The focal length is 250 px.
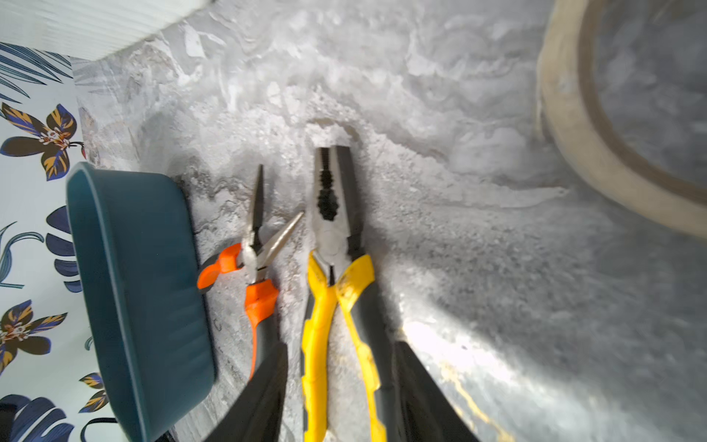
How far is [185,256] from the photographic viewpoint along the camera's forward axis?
0.760ft

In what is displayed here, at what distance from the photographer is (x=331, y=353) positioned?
154mm

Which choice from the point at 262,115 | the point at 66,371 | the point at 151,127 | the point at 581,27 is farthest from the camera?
the point at 66,371

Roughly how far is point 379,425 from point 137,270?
206 mm

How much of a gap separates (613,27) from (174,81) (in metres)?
0.289

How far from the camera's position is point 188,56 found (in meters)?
0.208

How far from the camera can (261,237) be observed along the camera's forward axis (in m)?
0.180

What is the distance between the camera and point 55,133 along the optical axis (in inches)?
18.99

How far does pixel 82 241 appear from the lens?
28.1 centimetres

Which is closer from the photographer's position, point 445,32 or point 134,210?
point 445,32

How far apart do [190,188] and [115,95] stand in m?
0.220

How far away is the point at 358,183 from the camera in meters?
0.127

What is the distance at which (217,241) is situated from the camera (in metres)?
0.220

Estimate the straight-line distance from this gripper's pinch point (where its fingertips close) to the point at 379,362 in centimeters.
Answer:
2.6

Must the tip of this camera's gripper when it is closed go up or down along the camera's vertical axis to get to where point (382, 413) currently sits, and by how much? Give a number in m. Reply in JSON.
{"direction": "down", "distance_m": 0.033}

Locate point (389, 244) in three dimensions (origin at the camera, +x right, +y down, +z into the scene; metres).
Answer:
(0.023, 0.013, 0.121)

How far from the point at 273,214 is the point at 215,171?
77mm

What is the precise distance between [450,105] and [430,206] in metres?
0.038

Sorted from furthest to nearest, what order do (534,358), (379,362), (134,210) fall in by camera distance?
(134,210) > (379,362) > (534,358)

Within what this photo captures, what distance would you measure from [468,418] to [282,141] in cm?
16.4

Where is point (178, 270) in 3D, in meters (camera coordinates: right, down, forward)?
(-0.149, 0.046, 0.225)

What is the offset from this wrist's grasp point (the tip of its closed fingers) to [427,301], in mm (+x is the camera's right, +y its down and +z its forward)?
(38, -14, 18)

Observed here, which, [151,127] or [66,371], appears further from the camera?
[66,371]

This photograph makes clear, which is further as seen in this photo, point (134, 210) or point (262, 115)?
point (134, 210)

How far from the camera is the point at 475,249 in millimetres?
99

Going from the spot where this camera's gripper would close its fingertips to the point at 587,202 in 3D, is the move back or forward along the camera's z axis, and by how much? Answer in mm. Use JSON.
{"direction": "back", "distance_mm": 17}

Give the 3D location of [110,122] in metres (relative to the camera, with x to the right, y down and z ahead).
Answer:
(-0.334, -0.126, 0.356)
